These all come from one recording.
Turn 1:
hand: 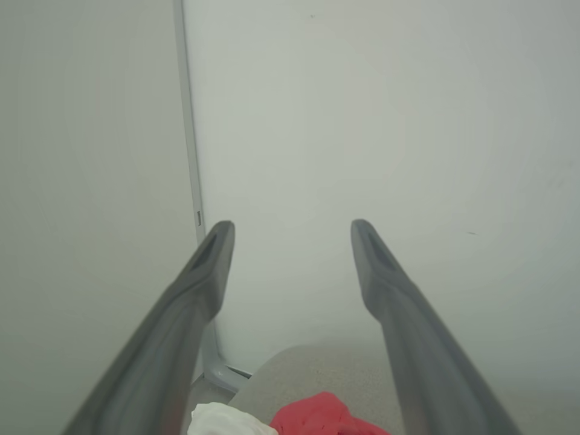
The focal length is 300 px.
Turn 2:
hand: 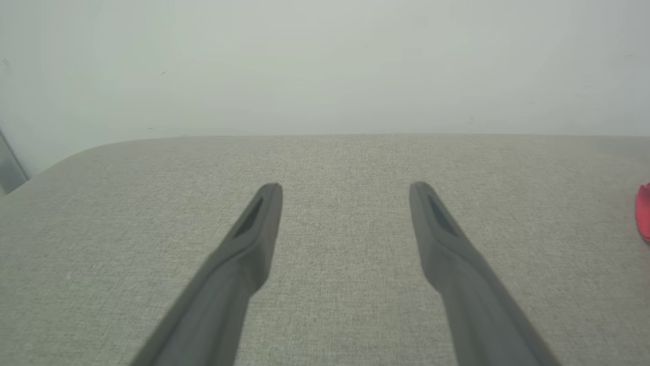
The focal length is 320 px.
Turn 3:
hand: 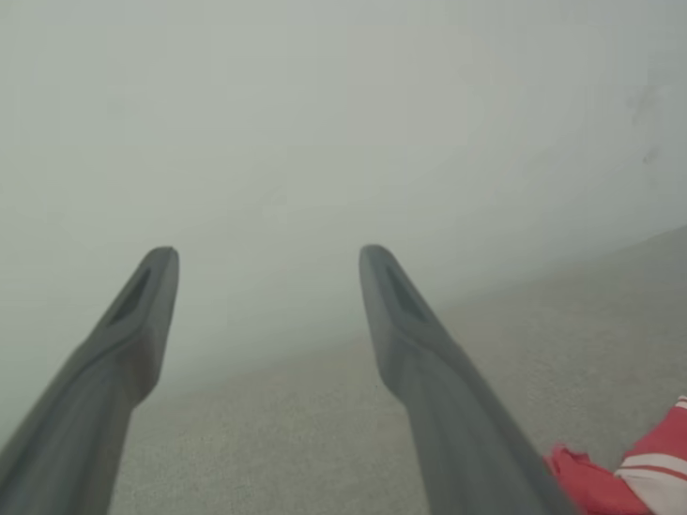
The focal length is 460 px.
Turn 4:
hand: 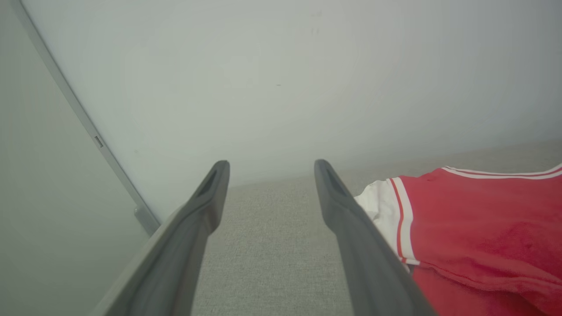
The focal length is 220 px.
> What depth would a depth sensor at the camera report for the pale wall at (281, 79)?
52.4 centimeters.
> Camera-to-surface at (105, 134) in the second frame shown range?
69.8 centimeters.
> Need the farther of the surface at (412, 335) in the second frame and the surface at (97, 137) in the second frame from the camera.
The surface at (97, 137) in the second frame.
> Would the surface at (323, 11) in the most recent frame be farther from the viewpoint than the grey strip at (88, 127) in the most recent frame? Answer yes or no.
No.
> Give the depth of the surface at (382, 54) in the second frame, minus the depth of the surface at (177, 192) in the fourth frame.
-19.7 centimeters.
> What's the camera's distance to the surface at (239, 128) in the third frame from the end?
66.1 centimeters.
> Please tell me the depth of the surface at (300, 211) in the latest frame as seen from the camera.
33.6 centimeters.
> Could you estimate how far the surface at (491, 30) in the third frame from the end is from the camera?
51.6 centimeters.
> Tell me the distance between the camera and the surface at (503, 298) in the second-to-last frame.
49.4 centimeters.
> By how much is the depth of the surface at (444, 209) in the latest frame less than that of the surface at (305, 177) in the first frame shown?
38.0 centimeters.
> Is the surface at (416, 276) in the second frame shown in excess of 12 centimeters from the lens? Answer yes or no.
Yes.
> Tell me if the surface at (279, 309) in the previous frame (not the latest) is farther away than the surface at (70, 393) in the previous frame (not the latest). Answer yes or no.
Yes.
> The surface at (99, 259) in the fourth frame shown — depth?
62.1 centimeters.
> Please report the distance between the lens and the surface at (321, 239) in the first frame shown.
64.2 centimeters.
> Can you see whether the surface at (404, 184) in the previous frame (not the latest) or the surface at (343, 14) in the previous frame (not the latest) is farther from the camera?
The surface at (404, 184) in the previous frame (not the latest).
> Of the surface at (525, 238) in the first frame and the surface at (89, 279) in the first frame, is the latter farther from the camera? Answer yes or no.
Yes.
